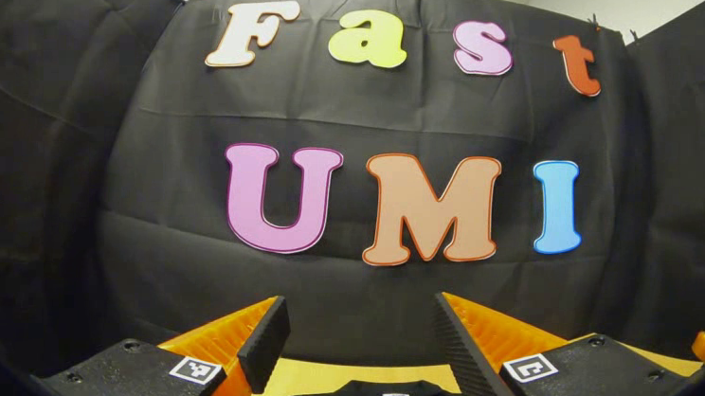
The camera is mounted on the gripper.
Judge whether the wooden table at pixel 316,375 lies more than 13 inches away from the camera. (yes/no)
yes
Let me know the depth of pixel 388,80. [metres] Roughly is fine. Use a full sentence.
Measured from the camera, pixel 388,80 is 0.73 metres away.
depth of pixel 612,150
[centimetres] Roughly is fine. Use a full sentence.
The estimated depth of pixel 612,150 from the camera is 67 centimetres.
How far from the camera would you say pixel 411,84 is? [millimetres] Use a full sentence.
The camera is separated from pixel 411,84 by 724 millimetres.
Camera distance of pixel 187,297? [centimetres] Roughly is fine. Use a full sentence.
Seen from the camera, pixel 187,297 lies at a depth of 66 centimetres.
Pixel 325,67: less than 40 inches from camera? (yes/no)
yes
